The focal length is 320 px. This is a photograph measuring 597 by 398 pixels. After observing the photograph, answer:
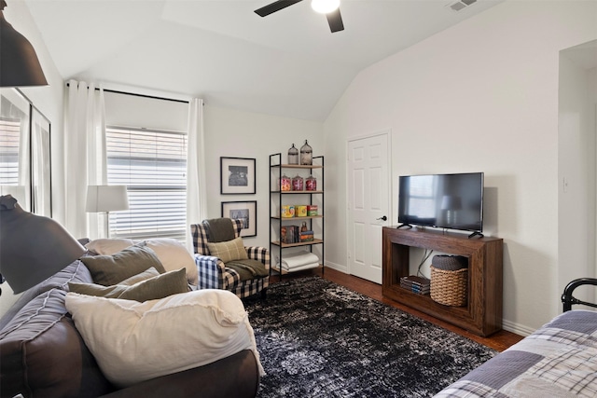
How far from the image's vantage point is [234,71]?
4023 mm

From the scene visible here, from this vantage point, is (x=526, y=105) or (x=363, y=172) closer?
(x=526, y=105)

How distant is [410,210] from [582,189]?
1.51 metres

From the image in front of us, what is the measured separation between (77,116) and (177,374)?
3430 millimetres

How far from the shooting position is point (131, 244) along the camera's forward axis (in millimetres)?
2623

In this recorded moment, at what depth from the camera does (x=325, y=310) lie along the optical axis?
3336 millimetres

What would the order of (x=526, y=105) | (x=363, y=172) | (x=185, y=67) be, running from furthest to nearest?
(x=363, y=172), (x=185, y=67), (x=526, y=105)

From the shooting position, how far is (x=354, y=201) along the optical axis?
474cm

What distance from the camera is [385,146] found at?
4.18 m

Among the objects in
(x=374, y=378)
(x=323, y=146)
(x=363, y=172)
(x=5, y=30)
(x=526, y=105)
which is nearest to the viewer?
(x=5, y=30)

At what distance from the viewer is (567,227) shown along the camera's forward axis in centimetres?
274

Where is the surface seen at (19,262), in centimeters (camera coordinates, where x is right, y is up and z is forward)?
(-64, -15, 73)

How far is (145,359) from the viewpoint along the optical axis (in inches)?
39.8

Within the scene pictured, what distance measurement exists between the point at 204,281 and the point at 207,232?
64 centimetres

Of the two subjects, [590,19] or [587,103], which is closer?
[590,19]

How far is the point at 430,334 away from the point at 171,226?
324 centimetres

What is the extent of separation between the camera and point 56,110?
3000mm

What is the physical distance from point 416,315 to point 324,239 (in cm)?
230

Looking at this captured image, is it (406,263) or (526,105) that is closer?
(526,105)

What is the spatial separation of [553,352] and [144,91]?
14.3ft

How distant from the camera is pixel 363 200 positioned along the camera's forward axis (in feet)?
15.0

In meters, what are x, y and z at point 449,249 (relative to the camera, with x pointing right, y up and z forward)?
(1.43, -0.48, 3.03)

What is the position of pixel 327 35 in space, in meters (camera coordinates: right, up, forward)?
(0.33, 1.85, 3.61)
